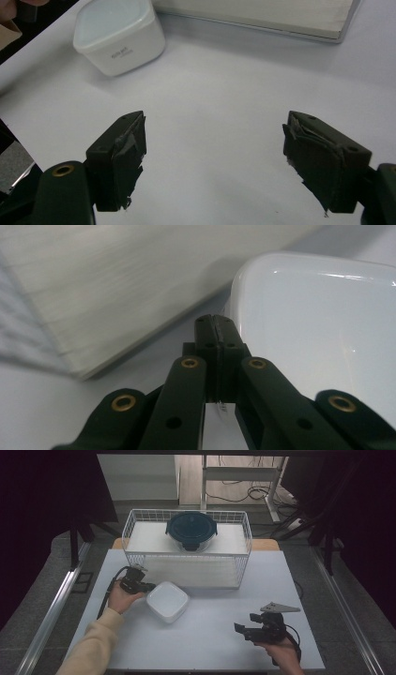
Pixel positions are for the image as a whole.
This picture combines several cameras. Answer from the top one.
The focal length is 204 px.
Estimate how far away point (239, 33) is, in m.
0.270
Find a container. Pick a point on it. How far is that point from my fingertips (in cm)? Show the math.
Where the fingertips would meet: at (213, 124), depth ≈ 11.2 cm
Container: at (119, 36), depth ≈ 25.9 cm
Ahead = object depth - fingertip depth = 25.9 - 11.2 = 14.7 cm
Right of the fingertips ≈ -11.0 cm
Down from the fingertips ≈ -10.4 cm
Straight-line distance = sqrt(ahead^2 + right^2 + down^2) = sqrt(14.7^2 + (-11.0)^2 + (-10.4)^2) = 21.1 cm
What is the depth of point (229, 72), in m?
0.240
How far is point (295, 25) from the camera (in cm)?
23.1
